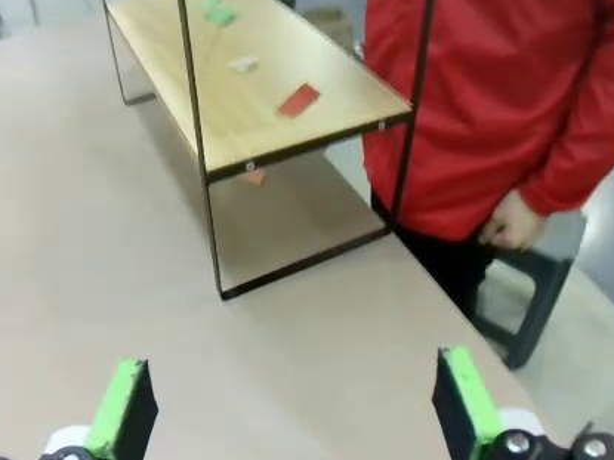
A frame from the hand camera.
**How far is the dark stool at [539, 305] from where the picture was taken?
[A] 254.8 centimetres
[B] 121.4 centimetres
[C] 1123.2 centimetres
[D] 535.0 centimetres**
B

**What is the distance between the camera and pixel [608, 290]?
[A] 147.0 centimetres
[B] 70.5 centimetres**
A

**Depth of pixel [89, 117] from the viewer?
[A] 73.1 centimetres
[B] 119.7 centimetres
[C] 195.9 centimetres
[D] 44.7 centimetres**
A

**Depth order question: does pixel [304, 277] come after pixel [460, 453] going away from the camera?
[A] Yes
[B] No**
A

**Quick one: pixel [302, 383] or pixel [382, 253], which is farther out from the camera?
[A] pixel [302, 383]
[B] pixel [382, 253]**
B

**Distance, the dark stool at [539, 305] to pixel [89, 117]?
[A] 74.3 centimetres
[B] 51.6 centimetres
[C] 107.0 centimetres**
C

